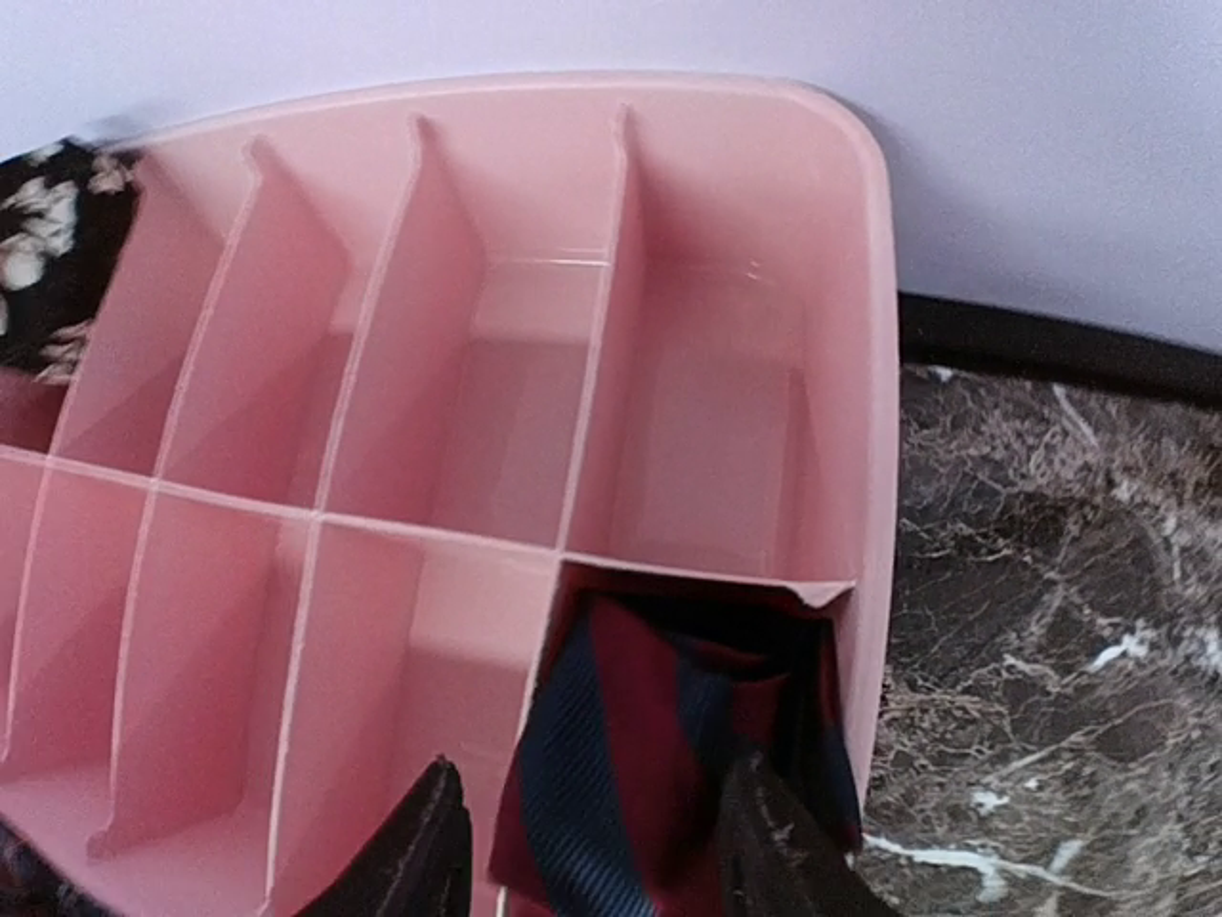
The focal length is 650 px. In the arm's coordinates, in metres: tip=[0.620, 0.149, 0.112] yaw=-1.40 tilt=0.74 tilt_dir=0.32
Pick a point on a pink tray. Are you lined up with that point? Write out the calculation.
Pink tray: at (443, 342)
Spot straight below the gripper: (603, 780)
Gap right in the image ≈ -0.056 m
Gap up in the image ≈ 0.114 m
Image right, in the arm's axes = (cos(yaw), sin(yaw)) = (cos(-1.40), sin(-1.40)) = (0.170, -0.985)
Image up, in the arm's axes = (-sin(yaw), cos(yaw)) = (0.985, 0.170)
Move = gap right * image right + gap up * image up = -0.056 * (0.170, -0.985) + 0.114 * (0.985, 0.170) = (0.103, 0.075) m
Goal = tip + move = (0.620, 0.149) + (0.103, 0.075) = (0.723, 0.224) m
Distance to move = sqrt(0.103^2 + 0.075^2) = 0.127 m
Lined up (within 0.02 m)? 0.127 >= 0.02, so no
